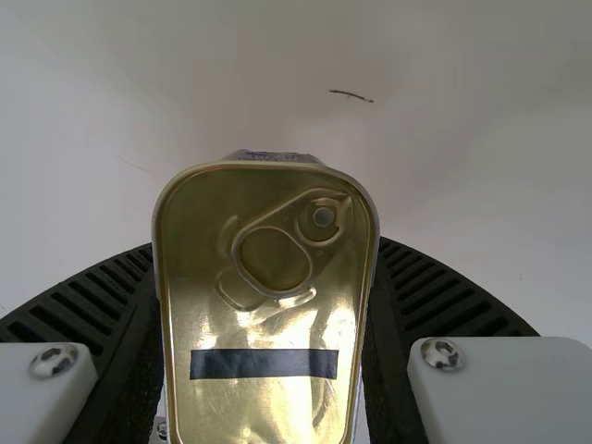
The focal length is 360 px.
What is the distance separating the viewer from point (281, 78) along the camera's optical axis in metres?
0.186

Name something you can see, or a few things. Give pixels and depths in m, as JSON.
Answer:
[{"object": "gold tin", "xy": [263, 325], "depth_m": 0.091}]

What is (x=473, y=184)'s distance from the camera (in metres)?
0.196

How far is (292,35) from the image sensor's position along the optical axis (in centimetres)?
17.9

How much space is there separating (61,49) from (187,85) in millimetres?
70

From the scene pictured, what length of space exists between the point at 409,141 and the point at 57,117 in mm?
196

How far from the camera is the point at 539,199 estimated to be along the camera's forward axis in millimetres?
195

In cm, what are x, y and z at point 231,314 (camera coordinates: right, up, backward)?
(-1.6, -2.3, -9.0)

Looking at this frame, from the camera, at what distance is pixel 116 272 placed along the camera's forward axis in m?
0.094

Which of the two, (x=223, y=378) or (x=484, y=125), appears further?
(x=484, y=125)

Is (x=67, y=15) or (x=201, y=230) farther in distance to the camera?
(x=67, y=15)

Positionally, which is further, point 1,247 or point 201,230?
point 1,247

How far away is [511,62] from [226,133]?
0.485 ft

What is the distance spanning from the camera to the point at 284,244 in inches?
3.40

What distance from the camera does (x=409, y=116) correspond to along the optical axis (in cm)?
18.7

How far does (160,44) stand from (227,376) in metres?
0.171

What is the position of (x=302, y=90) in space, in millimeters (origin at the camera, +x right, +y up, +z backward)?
(3, 68, -187)

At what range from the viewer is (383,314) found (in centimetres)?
8.1
